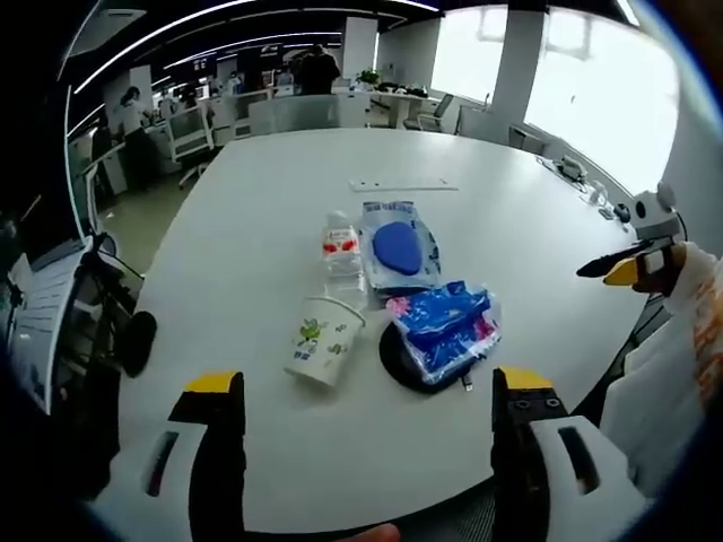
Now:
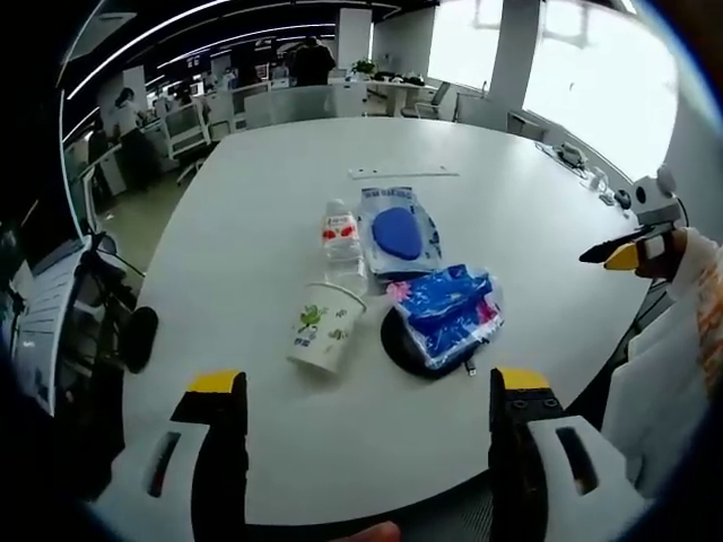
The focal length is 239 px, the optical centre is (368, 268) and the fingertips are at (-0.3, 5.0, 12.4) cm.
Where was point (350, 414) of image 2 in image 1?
[348, 427]
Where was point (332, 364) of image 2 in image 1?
[331, 378]
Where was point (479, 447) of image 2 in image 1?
[475, 460]
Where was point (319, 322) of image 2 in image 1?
[318, 336]
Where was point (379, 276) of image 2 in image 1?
[378, 290]
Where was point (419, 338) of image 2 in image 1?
[417, 354]
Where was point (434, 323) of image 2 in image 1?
[432, 339]
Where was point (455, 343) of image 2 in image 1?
[452, 359]
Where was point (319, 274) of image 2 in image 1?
[319, 288]
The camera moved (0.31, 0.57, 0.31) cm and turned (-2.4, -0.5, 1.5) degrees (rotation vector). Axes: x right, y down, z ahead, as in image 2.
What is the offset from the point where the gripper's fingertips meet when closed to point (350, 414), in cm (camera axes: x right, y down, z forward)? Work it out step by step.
Same point in image 1: (348, 427)
Lens distortion: too large to triangulate
Depth by eye ≈ 21.3 cm
Right of the camera ≈ -1.8 cm
Down from the camera ≈ 15.1 cm
From the fingertips = (right, down, depth) − fingertips = (-1.8, 15.1, 21.3) − (-0.3, 5.0, 12.4) = (-1.5, 10.1, 8.9) cm
Between the fingers? no
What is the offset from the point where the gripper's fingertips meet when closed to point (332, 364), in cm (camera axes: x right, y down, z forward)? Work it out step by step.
Same point in image 1: (331, 378)
Lens distortion: small
With the camera's turn undone = (331, 378) rotated by (2.4, 0.5, -1.5) degrees = (336, 367)
Parallax in x = 336 − 332 = 4 px, too small to triangulate
Depth by eye ≈ 21.1 cm
Right of the camera ≈ -3.4 cm
Down from the camera ≈ 9.0 cm
From the fingertips = (right, down, depth) − fingertips = (-3.4, 9.0, 21.1) − (-0.3, 5.0, 12.4) = (-3.1, 4.0, 8.7) cm
Between the fingers? no
